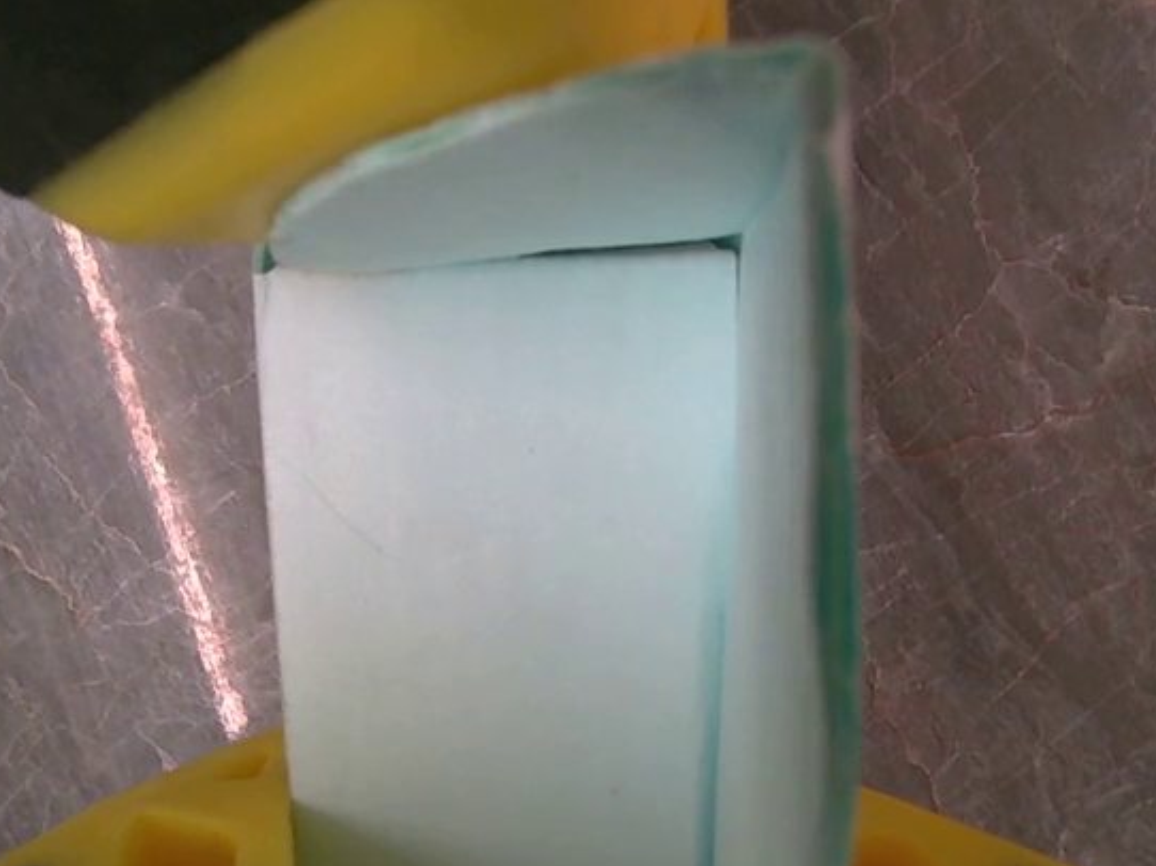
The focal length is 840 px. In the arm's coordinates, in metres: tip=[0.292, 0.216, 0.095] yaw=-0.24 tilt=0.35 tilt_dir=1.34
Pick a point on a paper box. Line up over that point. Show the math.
Paper box: pixel (555, 312)
Where the gripper would land: (532, 780)
Error right in the image ≈ 0.002 m
Error up in the image ≈ 0.050 m
Image right, in the arm's axes = (cos(yaw), sin(yaw)) = (cos(-0.24), sin(-0.24)) = (0.971, -0.238)
Image up, in the arm's axes = (-sin(yaw), cos(yaw)) = (0.238, 0.971)
Move = error right × image right + error up × image up = 0.002 × (0.971, -0.238) + 0.050 × (0.238, 0.971) = (0.014, 0.048) m
Target = tip + move = (0.292, 0.216) + (0.014, 0.048) = (0.306, 0.264) m
Distance to move = √(0.014² + 0.048²) = 0.050 m
Lined up before moving (within 0.02 m)? 0.050 ≥ 0.02, so no
